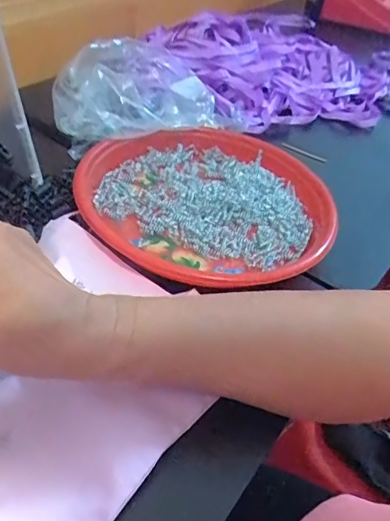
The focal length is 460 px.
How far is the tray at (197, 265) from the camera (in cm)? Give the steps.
Endpoints: (77, 207), (336, 207)
Actual span ~ 24.4 cm
Span in pixels = 336 - 77 = 259 px
Depth = focal length * actual span / span in pixels = 460 * 24.4 / 259 = 43.3 cm
